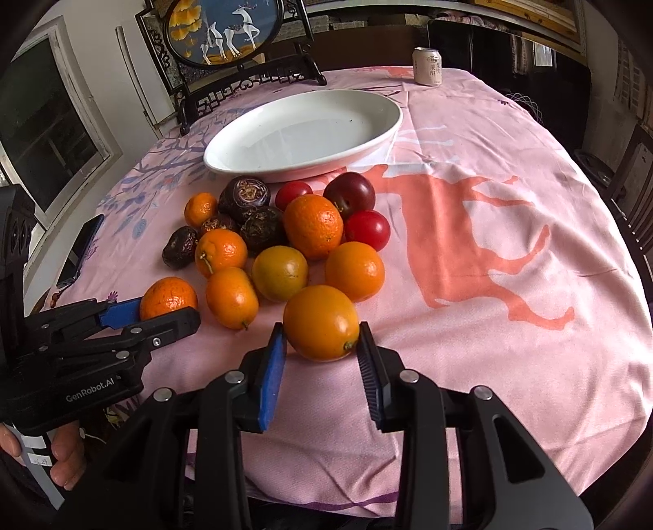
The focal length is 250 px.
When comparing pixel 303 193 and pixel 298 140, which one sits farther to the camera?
pixel 298 140

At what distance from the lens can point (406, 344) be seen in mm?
127

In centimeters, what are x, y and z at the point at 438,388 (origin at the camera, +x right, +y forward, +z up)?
(3.6, 6.6, -3.8)

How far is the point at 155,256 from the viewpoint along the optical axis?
0.23 m

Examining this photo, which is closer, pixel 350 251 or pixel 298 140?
pixel 350 251

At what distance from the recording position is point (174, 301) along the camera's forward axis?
0.457 ft

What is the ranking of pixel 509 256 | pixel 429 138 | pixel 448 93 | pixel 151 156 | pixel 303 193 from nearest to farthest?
pixel 509 256 < pixel 303 193 < pixel 429 138 < pixel 448 93 < pixel 151 156

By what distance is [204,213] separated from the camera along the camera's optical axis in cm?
21.8

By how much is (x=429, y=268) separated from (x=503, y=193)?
0.367ft

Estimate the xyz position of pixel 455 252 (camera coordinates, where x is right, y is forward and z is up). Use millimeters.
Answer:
(94, 161, 10)

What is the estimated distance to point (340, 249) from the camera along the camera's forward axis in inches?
5.82

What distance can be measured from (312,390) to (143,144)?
1663 millimetres

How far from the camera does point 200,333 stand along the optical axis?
0.16m

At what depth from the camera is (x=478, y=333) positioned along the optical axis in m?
0.12

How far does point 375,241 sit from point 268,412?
0.12 metres

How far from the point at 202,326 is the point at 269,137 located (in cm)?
27.7

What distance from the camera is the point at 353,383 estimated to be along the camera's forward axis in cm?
11.9

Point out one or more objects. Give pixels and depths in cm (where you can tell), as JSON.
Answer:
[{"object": "can", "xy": [427, 66], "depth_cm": 36.8}, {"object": "dark fruit", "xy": [216, 224]}]
